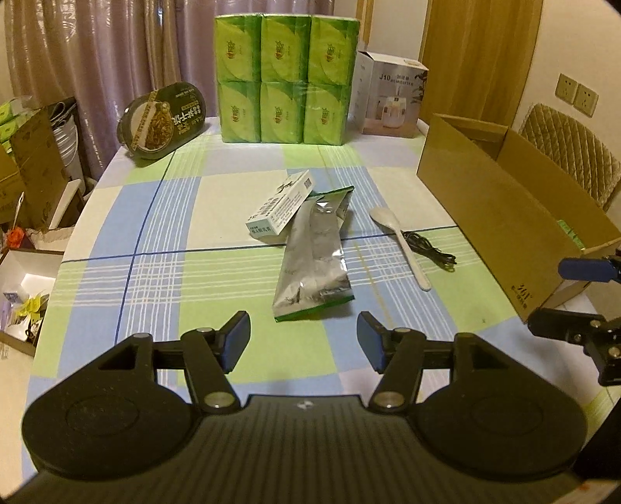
> Depth estimate for the surface at (x=472, y=212), please. Measure in inches.
15
> what depth is the surface at (x=229, y=139) at
Measure in inches.
21
> What's the depth of the surface at (x=233, y=58) in this frame, in inches?
16
> Can you measure the surface at (x=229, y=139) to the surface at (x=377, y=299), in inches?
17
> What margin of depth does the surface at (x=406, y=87) have over the surface at (x=183, y=461), in inches?
19
> Calculate the distance from the surface at (x=472, y=212) to the surface at (x=183, y=461). Measure in inches.
17
> Which one is deeper in the image, the surface at (x=184, y=482) or the surface at (x=377, y=299)?
surface at (x=377, y=299)
